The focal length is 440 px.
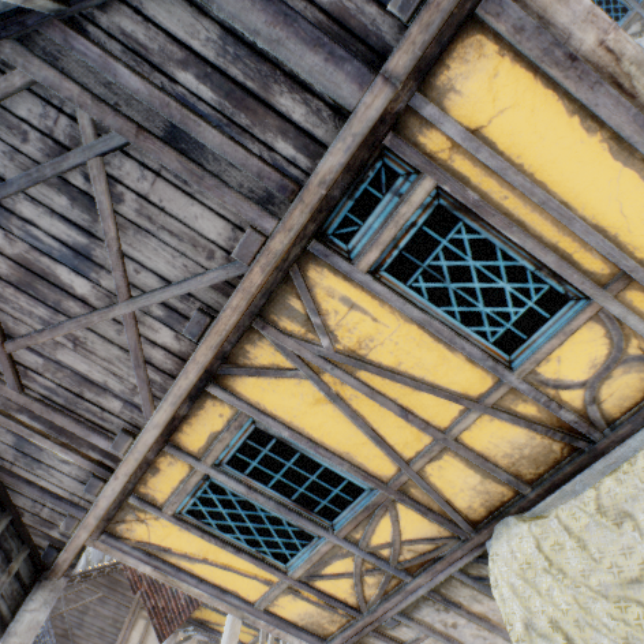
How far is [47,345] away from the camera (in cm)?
308

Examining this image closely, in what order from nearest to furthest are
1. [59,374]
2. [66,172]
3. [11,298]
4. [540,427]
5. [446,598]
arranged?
[66,172] → [11,298] → [59,374] → [540,427] → [446,598]

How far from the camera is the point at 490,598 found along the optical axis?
4.56m

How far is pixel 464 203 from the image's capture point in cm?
275

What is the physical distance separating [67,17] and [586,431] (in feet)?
14.2

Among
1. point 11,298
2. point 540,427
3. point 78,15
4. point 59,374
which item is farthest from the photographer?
point 540,427

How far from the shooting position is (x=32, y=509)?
390cm

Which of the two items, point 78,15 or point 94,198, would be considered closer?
point 78,15

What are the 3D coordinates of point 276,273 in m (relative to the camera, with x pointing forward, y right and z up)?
(2.97, -0.32, 0.34)

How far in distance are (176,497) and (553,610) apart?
3050 millimetres

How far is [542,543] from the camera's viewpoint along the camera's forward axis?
11.2 ft

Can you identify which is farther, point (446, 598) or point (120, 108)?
point (446, 598)

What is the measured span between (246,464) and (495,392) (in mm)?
2148

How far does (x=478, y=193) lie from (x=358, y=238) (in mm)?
784

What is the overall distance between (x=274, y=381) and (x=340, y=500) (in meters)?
1.36

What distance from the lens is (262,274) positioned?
2.70 metres

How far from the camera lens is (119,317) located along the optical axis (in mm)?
2941

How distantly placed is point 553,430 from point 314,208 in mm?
2552

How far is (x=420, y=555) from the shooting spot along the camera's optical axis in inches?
168

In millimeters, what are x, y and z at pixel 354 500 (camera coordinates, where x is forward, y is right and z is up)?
(3989, 276, -1570)

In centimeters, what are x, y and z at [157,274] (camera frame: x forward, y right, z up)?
(278, -107, 31)

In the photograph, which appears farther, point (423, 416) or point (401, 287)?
point (423, 416)

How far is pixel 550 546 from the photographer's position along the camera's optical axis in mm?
3350
